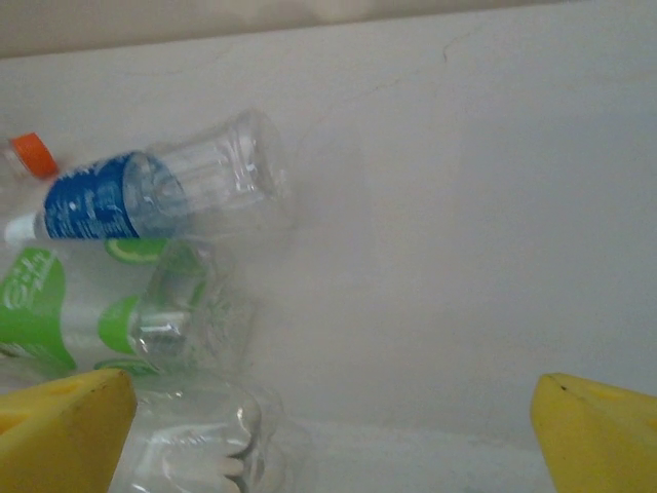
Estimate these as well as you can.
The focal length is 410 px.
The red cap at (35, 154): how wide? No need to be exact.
19 millimeters
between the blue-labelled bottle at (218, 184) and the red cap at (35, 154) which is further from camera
the red cap
